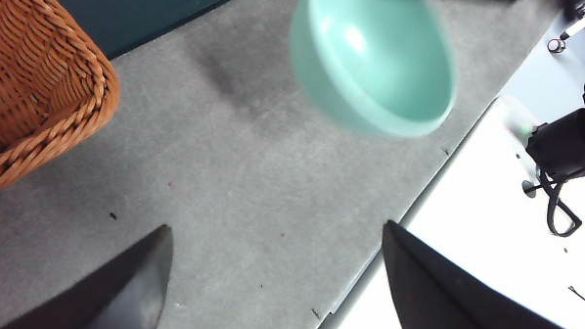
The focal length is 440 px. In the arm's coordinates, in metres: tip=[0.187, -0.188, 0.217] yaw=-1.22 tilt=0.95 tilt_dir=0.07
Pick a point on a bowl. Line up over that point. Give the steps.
Bowl: pixel (371, 54)
Where the gripper would land: (169, 326)
Error right in the image ≈ 0.112 m
Error up in the image ≈ 0.181 m
Image right, in the arm's axes = (cos(yaw), sin(yaw)) = (cos(-1.22), sin(-1.22)) = (0.344, -0.939)
Image up, in the arm's axes = (-sin(yaw), cos(yaw)) = (0.939, 0.344)
Move = error right × image right + error up × image up = 0.112 × (0.344, -0.939) + 0.181 × (0.939, 0.344) = (0.208, -0.043) m
Target = tip + move = (0.187, -0.188) + (0.208, -0.043) = (0.395, -0.231) m
Length of the move = √(0.208² + (-0.043)²) = 0.212 m
Lined up before moving (within 0.02 m)? 0.212 ≥ 0.02, so no
